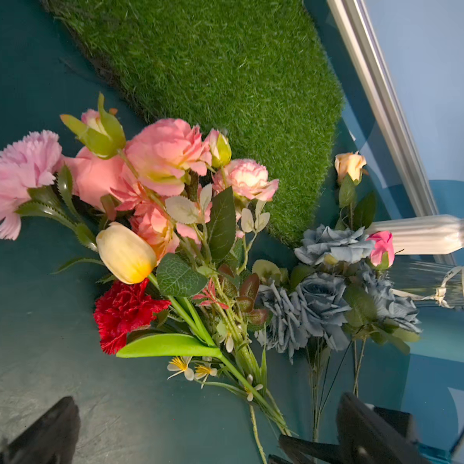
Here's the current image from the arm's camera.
**From the camera's view, which side of the red carnation at x=125, y=311 should I push, right or left, to slide it toward the pink carnation at x=25, y=165?**
right

**In image pixel coordinates, with x growing rightward, does the pink carnation at x=25, y=165 have a larger x value than the red carnation at x=125, y=311?**
no

**With y measured downward from the top of the image, whose center has the lower y number, the red carnation at x=125, y=311 or the pink carnation at x=25, y=165?**
the pink carnation

**If this picture were rotated 90 degrees clockwise, which of the pink carnation at x=25, y=165 or the red carnation at x=125, y=311 would be further left?**
the red carnation

